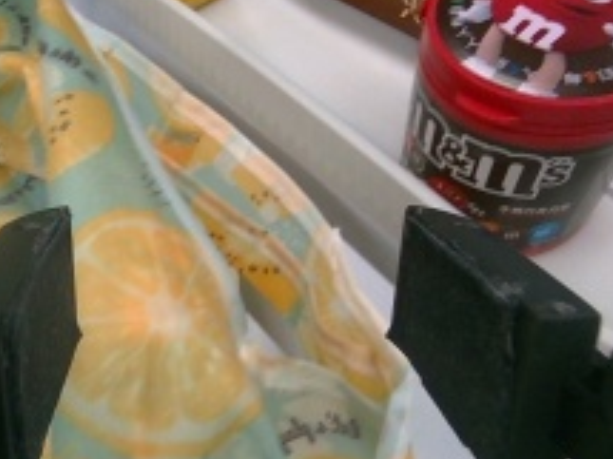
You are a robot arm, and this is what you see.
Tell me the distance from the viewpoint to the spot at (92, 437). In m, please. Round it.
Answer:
~0.11 metres
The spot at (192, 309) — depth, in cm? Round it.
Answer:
~13 centimetres
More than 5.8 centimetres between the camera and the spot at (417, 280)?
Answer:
yes
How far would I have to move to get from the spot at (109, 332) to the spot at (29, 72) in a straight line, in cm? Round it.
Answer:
~9 centimetres
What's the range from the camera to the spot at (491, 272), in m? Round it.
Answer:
~0.08 metres
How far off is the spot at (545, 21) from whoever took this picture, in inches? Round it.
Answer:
~7 inches
